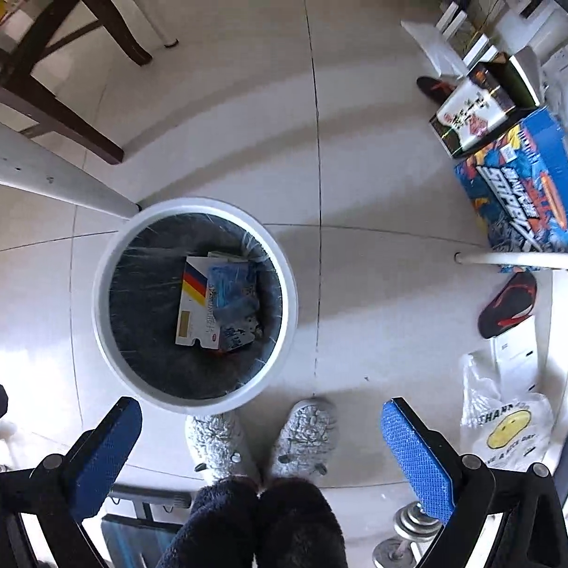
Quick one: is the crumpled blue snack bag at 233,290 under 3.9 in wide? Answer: Yes.
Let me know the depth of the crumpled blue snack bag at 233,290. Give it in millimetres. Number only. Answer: 432
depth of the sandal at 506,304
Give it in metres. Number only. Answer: 0.490
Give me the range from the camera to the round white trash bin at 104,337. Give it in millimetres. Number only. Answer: 311
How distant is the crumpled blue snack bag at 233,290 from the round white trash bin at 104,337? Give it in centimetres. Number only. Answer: 20.1
